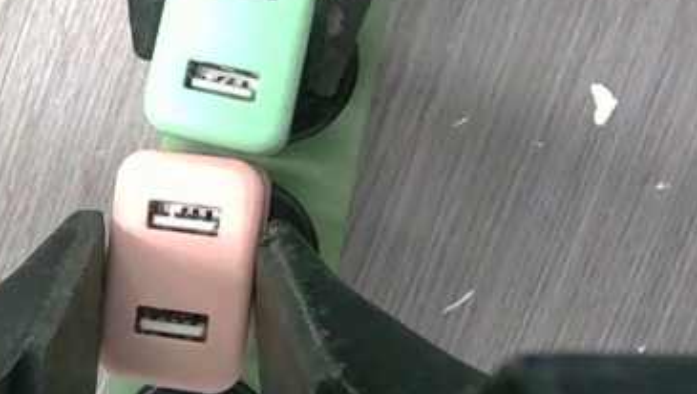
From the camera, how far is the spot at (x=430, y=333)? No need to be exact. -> 9 in.
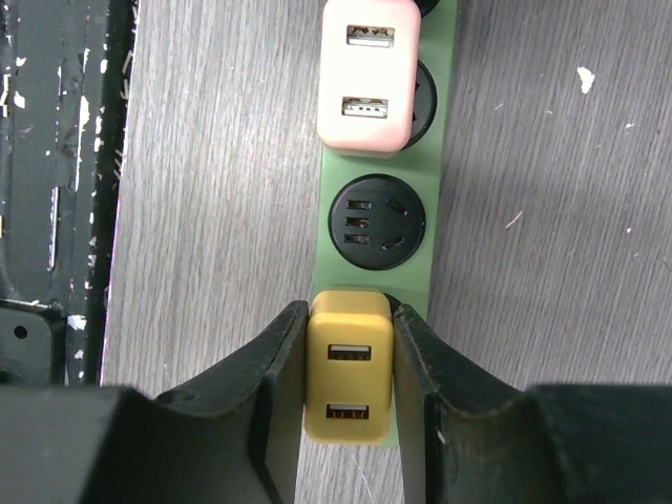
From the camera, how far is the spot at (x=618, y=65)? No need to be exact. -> 7 in.
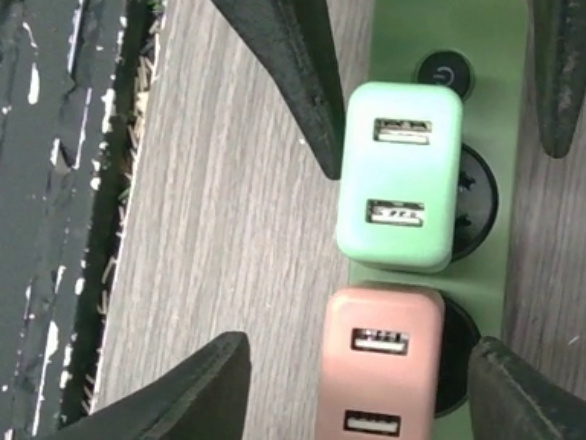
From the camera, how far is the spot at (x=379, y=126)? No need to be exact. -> 6 in.
